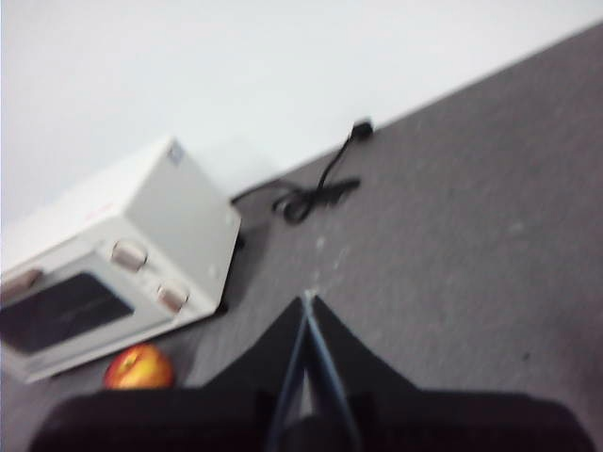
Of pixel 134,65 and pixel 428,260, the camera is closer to pixel 428,260.
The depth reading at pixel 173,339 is 59.0 cm.
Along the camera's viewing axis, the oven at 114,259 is 47.1 cm out.
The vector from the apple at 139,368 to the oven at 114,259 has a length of 12.5 cm.
